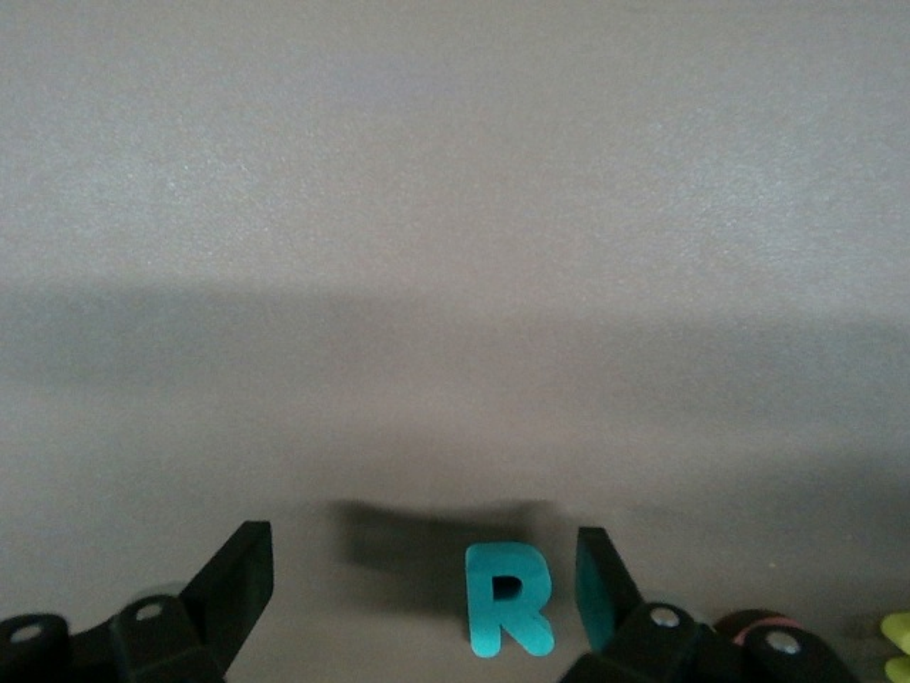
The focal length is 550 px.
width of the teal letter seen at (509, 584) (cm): 2.4
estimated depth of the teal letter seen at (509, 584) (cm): 16.7
